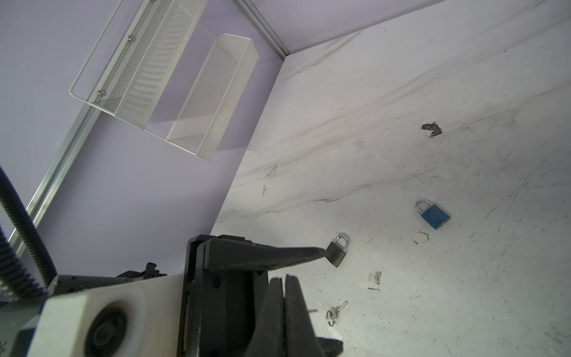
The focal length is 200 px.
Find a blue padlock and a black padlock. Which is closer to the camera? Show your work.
Blue padlock: pixel (435, 216), depth ~ 28.4 cm
Black padlock: pixel (336, 252), depth ~ 35.8 cm
Comparison: 28.4 < 35.8
Closer: blue padlock
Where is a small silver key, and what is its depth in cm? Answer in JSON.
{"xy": [334, 311], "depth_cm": 33.5}
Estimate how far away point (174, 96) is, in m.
0.563
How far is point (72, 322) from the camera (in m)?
0.072
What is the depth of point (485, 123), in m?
0.292
